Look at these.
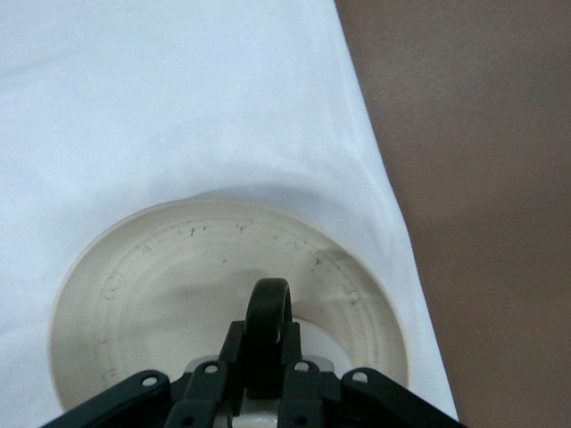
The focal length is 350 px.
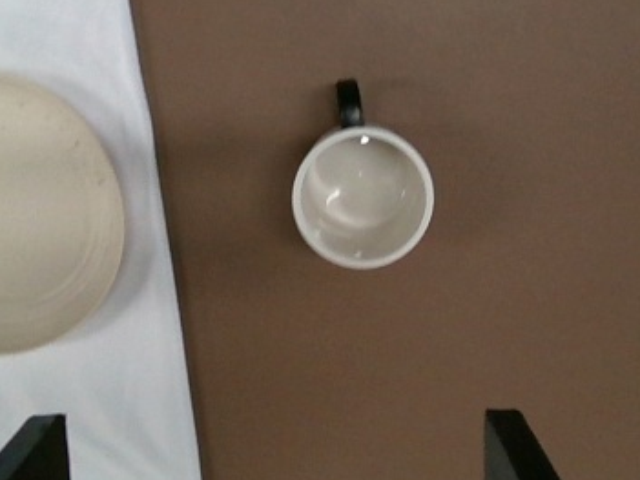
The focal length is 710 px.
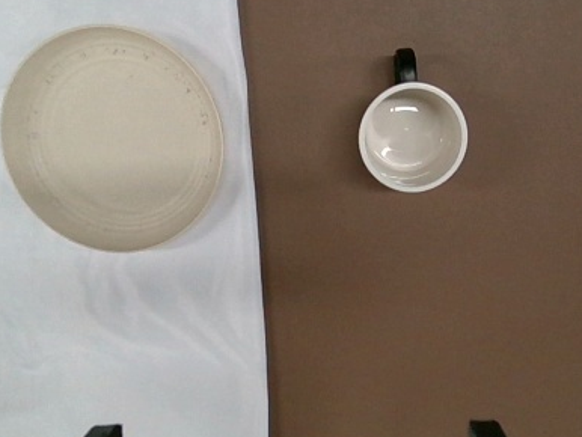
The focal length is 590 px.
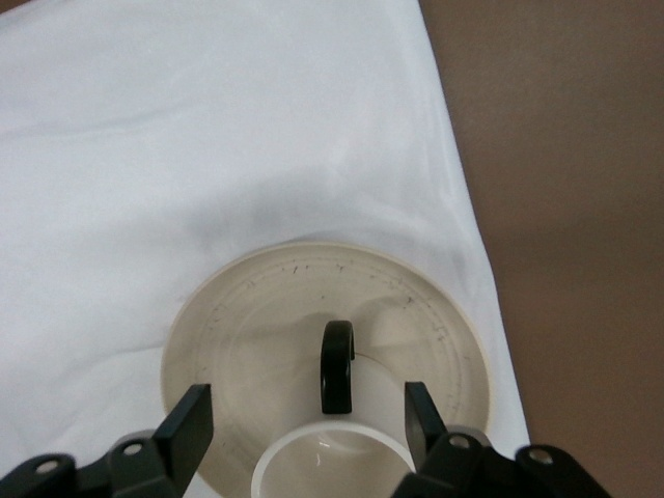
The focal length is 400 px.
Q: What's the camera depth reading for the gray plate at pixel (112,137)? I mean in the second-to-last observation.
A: 61.5 cm
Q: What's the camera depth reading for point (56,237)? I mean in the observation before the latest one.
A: 65.2 cm
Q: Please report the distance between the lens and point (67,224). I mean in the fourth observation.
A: 29.7 cm
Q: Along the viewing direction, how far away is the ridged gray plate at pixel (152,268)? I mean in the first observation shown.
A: 22.9 cm
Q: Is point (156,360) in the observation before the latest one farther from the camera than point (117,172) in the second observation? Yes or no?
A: yes
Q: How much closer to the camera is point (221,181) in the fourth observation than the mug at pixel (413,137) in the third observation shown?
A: 30.6 cm
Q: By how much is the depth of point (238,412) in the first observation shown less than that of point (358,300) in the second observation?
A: 45.8 cm
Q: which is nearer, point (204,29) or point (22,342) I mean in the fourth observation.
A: point (204,29)
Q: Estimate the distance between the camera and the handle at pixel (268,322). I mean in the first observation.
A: 14.4 cm
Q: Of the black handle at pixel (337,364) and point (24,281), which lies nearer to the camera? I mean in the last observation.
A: the black handle at pixel (337,364)
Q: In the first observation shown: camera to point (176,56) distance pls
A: 20.4 cm
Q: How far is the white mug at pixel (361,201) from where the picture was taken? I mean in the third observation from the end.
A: 56.0 cm
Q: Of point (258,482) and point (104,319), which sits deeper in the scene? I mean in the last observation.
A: point (104,319)
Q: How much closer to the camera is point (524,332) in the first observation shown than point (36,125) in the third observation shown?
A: 39.3 cm
